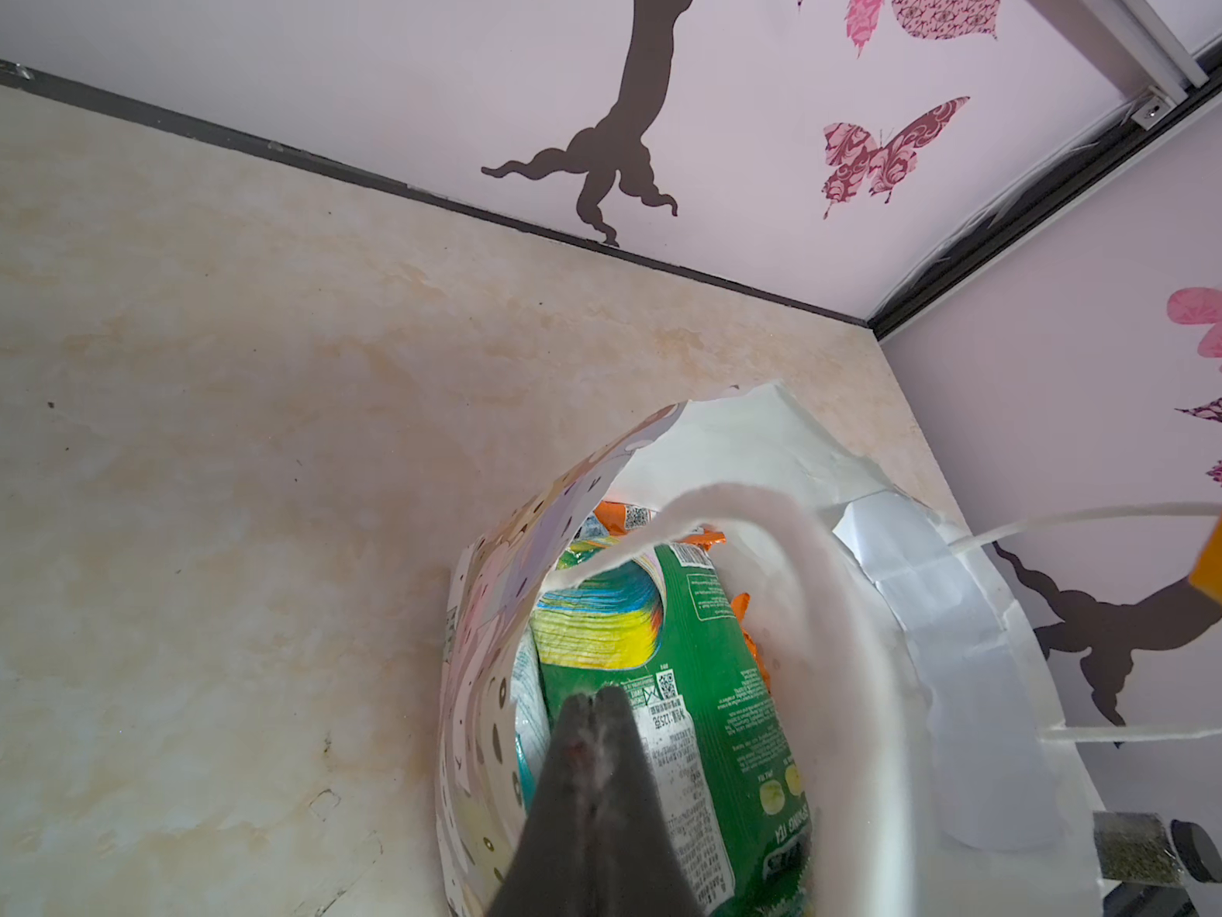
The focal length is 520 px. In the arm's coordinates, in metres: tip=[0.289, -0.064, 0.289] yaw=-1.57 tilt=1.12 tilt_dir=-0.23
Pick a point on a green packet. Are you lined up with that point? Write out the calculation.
Green packet: at (645, 631)
Where the gripper would land if it went straight down: (509, 753)
Error right in the image ≈ 0.073 m
Error up in the image ≈ 0.048 m
Image right, in the arm's axes = (cos(yaw), sin(yaw)) = (cos(-1.57), sin(-1.57)) = (0.001, -1.000)
Image up, in the arm's axes = (-sin(yaw), cos(yaw)) = (1.000, 0.001)
Move = error right · image right + error up · image up = 0.073 · (0.001, -1.000) + 0.048 · (1.000, 0.001) = (0.048, -0.073) m
Target = tip + move = (0.289, -0.064) + (0.048, -0.073) = (0.337, -0.137) m
Distance to move = √(0.048² + (-0.073)²) = 0.087 m
Lined up (within 0.02 m)? 0.087 ≥ 0.02, so no
